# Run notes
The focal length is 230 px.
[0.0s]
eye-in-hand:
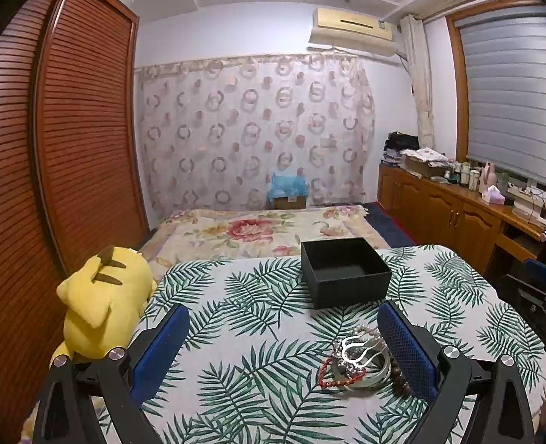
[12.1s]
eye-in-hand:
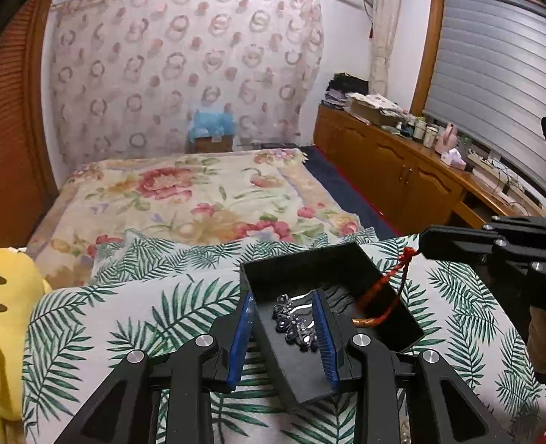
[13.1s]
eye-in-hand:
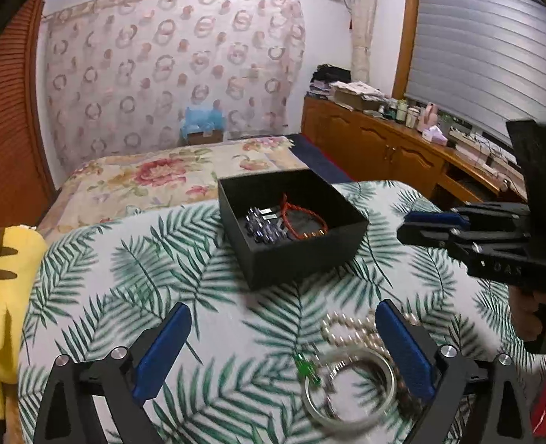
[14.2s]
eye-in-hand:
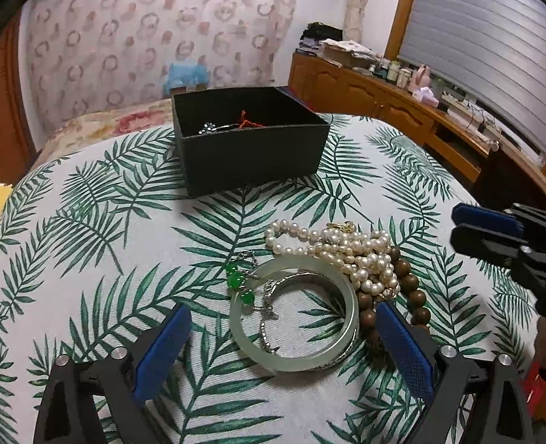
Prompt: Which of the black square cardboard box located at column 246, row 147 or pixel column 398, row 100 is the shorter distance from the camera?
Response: The black square cardboard box located at column 246, row 147.

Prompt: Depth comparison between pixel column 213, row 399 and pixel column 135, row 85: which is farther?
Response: Pixel column 135, row 85.

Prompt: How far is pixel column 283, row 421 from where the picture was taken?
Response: 0.09 m.

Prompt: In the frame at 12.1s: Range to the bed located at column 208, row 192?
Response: 0.94 m.

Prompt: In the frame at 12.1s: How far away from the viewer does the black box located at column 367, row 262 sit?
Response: 0.22 m.

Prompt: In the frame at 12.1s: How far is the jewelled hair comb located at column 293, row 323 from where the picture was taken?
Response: 0.20 m.

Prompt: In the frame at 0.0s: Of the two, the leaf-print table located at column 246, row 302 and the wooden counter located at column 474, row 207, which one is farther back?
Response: The wooden counter.

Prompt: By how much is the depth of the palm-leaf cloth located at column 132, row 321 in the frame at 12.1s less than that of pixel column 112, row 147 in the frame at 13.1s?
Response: 1.40 m.

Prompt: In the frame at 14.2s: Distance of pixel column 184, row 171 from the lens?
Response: 0.17 m.

